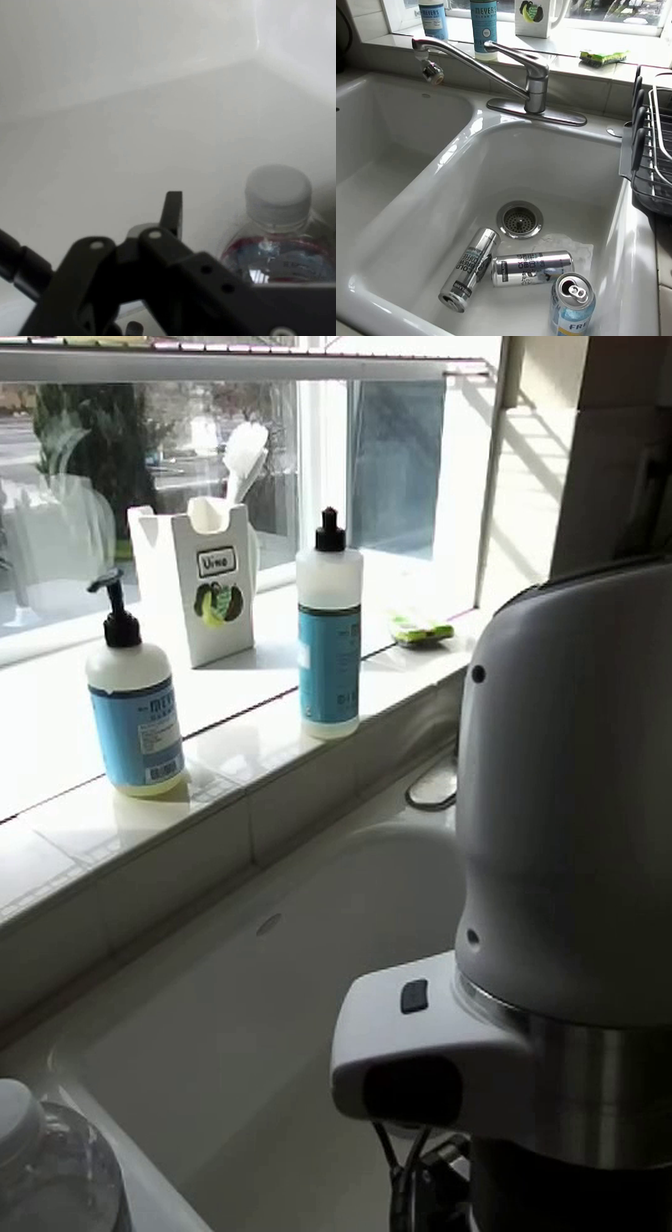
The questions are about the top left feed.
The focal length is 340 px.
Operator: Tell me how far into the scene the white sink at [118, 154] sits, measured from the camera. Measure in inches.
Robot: around 11.0 inches
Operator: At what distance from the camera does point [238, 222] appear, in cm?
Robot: around 19.8 centimeters
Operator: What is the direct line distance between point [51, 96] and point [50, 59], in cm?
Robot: around 3.6 centimeters
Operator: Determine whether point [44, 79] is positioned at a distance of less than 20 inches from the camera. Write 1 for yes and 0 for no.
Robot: 1
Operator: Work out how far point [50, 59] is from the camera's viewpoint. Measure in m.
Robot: around 0.353 meters
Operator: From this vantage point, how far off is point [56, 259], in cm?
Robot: around 19.9 centimeters
